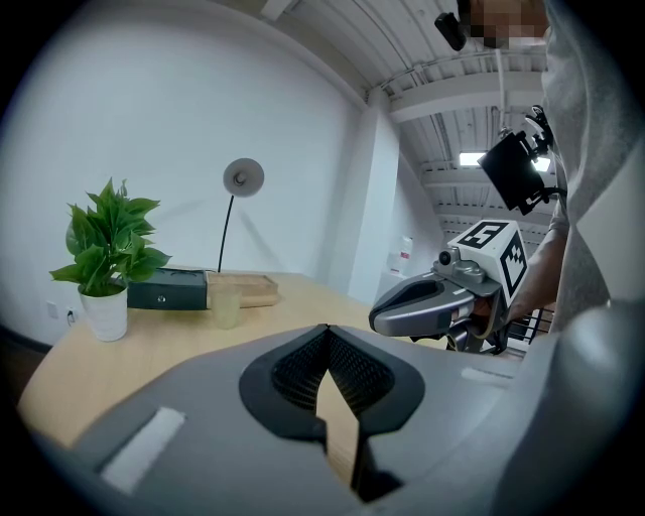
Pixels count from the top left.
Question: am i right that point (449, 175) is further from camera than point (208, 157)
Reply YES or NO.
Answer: YES

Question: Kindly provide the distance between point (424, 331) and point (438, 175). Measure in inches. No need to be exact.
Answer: 140 inches

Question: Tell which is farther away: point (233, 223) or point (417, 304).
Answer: Point (233, 223)

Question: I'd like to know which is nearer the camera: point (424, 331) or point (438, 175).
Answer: Point (424, 331)

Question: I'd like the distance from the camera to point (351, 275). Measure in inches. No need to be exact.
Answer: 47 inches

